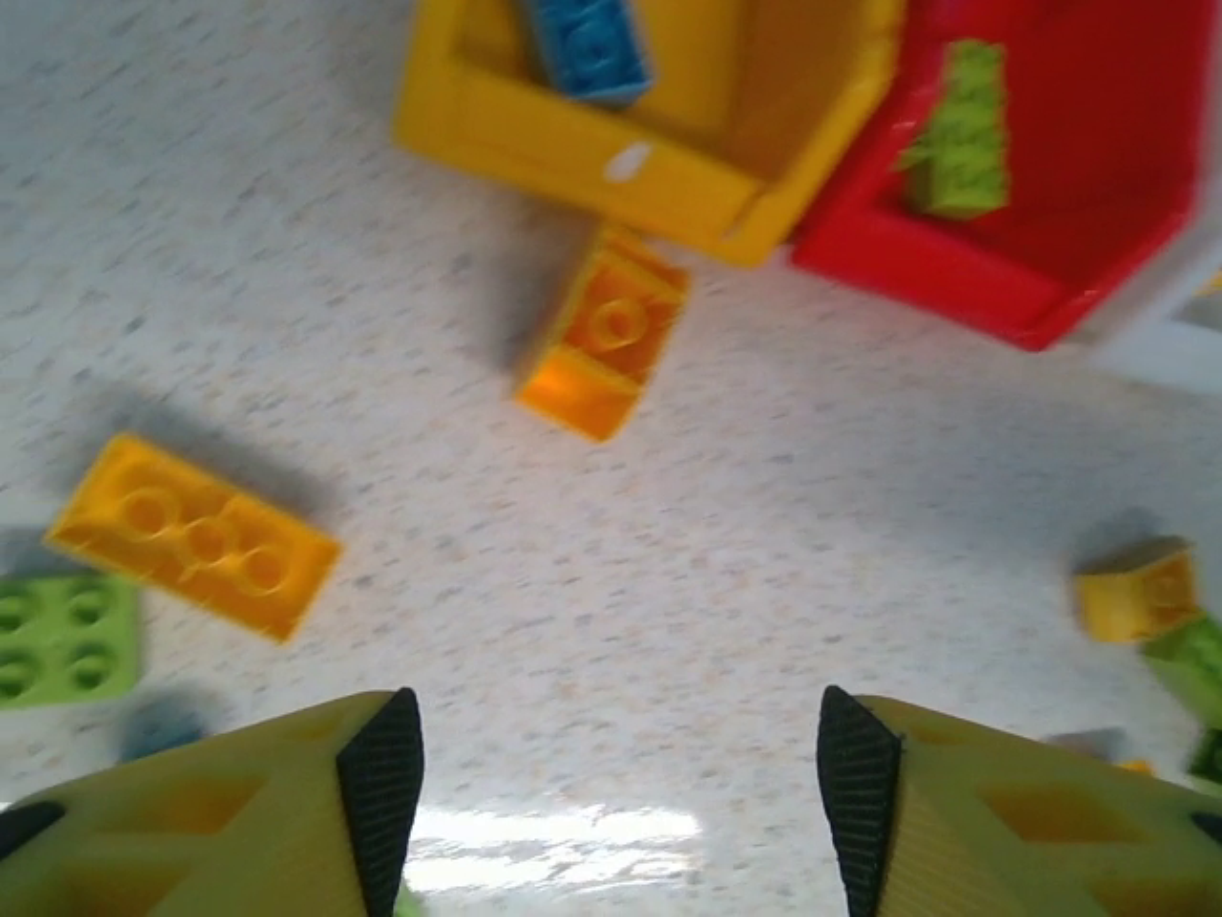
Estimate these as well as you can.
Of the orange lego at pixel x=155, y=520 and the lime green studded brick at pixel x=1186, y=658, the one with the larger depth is the lime green studded brick.
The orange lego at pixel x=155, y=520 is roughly 3.1 centimetres across.
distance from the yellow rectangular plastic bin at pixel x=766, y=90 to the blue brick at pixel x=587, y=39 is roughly 6.1 centimetres
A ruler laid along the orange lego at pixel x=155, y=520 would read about 6.2 centimetres.
